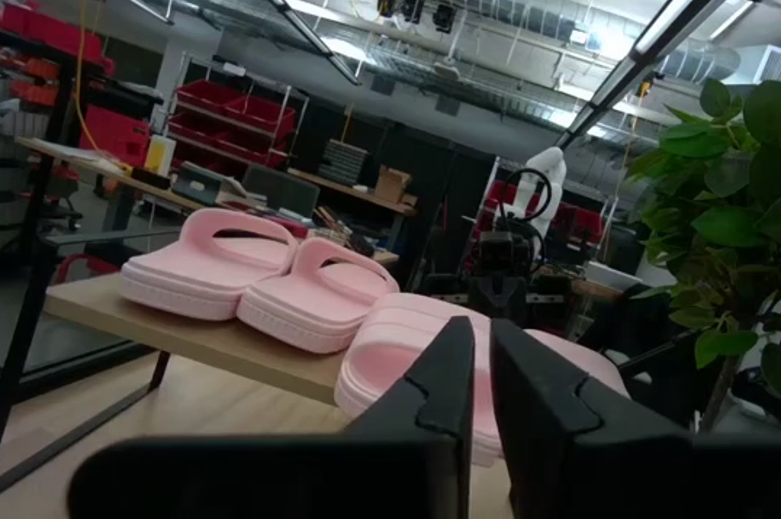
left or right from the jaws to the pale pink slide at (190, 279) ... left
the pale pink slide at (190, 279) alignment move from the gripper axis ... 18.0 centimeters to the left, 6.3 centimeters down
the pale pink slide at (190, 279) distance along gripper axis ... 19.7 centimeters
